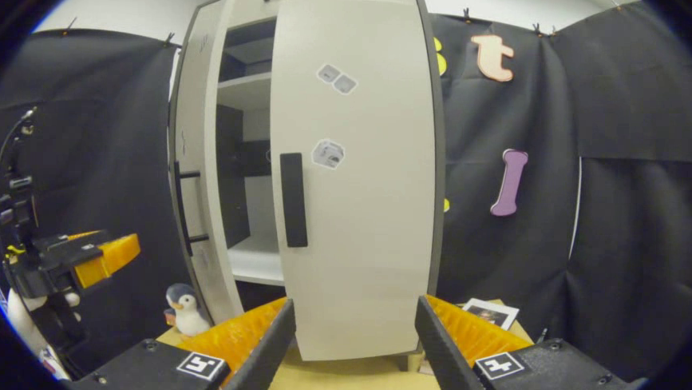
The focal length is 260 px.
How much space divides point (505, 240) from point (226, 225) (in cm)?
102.3

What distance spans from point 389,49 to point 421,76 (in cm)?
7.2

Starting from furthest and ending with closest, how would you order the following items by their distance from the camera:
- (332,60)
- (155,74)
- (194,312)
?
(155,74) > (194,312) > (332,60)

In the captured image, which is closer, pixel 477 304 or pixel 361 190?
pixel 361 190

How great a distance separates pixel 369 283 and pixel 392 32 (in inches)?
18.76

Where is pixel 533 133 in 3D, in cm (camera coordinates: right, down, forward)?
(75.3, -28.8, 80.2)

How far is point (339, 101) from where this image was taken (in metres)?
0.352

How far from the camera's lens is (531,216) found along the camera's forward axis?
849 millimetres

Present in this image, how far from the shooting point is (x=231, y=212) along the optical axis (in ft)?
2.162

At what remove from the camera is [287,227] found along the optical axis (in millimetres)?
351

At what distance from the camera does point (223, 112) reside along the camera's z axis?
0.590m

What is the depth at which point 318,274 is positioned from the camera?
1.253 ft

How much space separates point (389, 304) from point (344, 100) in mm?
383

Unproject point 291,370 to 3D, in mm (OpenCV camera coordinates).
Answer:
(-156, 556, 548)

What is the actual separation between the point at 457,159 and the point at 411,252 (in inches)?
25.82

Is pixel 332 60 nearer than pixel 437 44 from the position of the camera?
Yes

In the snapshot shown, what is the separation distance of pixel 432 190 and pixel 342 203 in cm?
14.2

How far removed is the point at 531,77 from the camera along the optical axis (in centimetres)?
75.6

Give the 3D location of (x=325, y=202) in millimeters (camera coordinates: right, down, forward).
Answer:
(-30, 12, 368)

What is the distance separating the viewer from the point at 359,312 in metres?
0.399

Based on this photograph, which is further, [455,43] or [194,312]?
[455,43]

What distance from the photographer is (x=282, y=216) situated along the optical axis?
0.359 m

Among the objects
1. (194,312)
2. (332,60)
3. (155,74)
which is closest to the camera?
(332,60)
